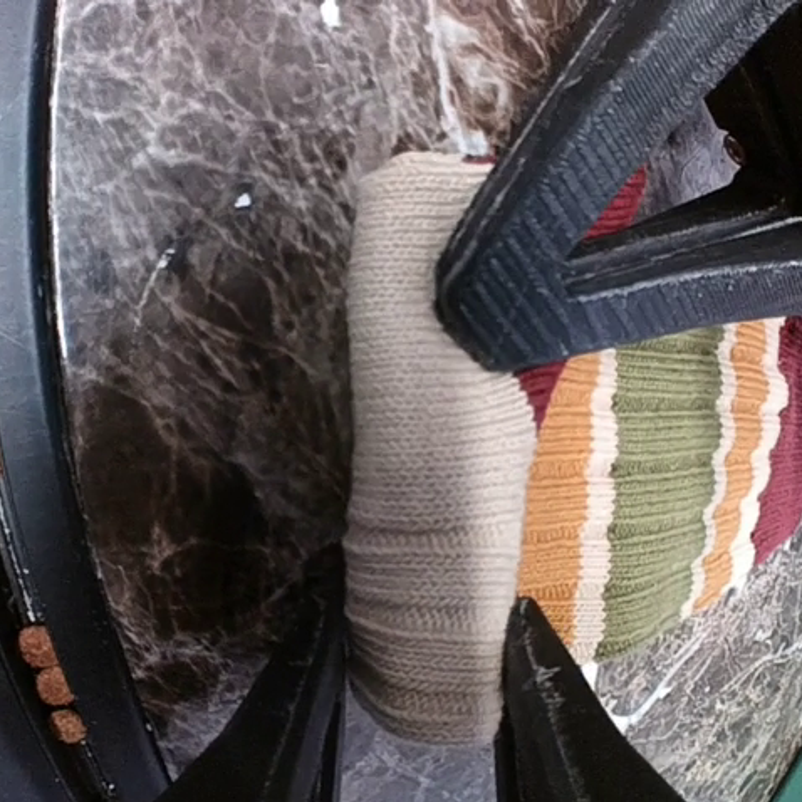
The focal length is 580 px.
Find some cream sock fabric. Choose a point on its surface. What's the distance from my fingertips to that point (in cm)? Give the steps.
Where the fingertips would meet: pixel (420, 609), depth ≈ 8.1 cm
Cream sock fabric: pixel (447, 437), depth ≈ 7.2 cm
Forward = object depth − fingertip depth = 7.2 − 8.1 = -0.9 cm
Right of the fingertips ≈ 0.3 cm
Down from the fingertips ≈ -2.6 cm
Distance = √(forward² + right² + down²) = √((-0.9)² + 0.3² + (-2.6)²) = 2.8 cm
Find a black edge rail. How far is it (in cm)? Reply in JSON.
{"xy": [17, 37], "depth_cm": 5.5}
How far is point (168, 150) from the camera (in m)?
0.07
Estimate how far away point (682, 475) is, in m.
0.12
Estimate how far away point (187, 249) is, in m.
0.07
